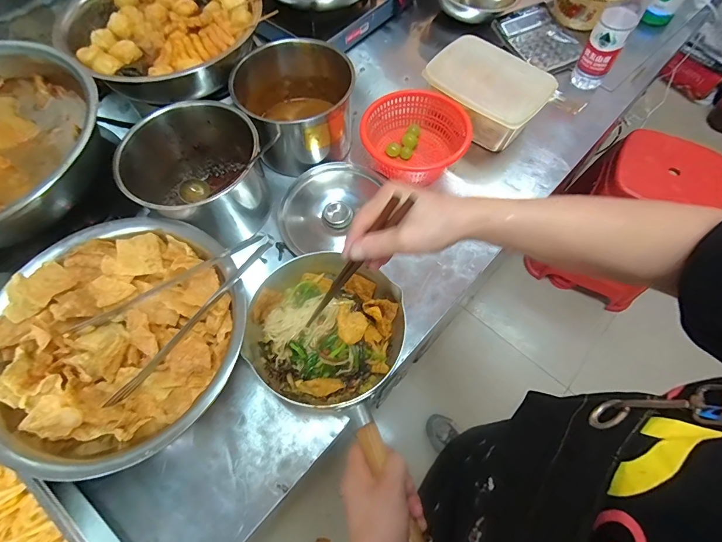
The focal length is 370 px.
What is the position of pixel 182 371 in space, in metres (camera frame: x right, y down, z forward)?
(-0.235, 0.133, 0.482)

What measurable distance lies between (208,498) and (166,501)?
5.7cm

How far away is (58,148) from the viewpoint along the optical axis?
1.681 ft

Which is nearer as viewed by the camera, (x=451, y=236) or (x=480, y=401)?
(x=451, y=236)

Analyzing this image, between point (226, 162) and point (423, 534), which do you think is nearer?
point (423, 534)

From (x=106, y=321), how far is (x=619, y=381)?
1.406 meters

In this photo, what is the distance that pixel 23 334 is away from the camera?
0.451m

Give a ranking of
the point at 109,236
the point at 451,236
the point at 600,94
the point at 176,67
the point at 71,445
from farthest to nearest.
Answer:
1. the point at 600,94
2. the point at 176,67
3. the point at 109,236
4. the point at 71,445
5. the point at 451,236

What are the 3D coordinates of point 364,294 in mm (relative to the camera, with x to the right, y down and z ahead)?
(5, 34, 533)

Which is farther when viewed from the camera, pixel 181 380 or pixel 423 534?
pixel 181 380

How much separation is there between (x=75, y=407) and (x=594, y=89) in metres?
1.010

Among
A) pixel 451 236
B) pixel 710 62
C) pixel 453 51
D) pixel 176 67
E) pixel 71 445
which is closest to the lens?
pixel 451 236

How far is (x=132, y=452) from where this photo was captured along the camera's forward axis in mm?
396

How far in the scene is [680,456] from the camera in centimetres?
17.9

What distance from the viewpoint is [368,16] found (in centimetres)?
76.6

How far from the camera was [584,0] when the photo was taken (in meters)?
0.752

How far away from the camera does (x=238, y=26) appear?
59.3 centimetres

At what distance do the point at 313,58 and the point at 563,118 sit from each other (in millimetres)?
483

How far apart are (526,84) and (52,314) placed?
0.795 metres

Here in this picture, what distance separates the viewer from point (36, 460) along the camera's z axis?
386 millimetres

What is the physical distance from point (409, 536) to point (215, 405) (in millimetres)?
283

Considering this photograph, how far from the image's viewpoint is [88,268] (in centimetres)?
49.2

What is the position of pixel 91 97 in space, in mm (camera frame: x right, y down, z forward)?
(-378, -244, 515)
